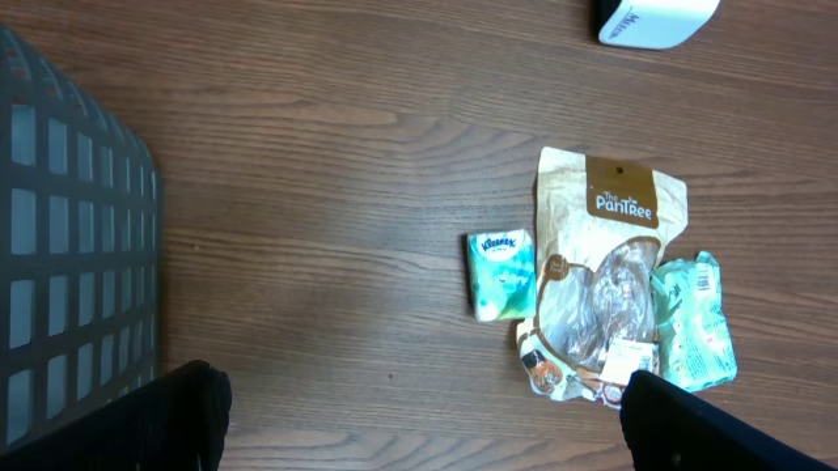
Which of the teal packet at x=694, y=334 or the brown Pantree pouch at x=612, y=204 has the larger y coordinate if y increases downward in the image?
the teal packet
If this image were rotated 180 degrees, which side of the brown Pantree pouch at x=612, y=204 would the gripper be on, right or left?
right
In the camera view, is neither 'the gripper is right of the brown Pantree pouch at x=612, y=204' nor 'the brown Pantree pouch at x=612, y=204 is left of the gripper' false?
no
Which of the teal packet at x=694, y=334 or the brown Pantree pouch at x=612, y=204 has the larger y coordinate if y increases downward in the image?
the teal packet
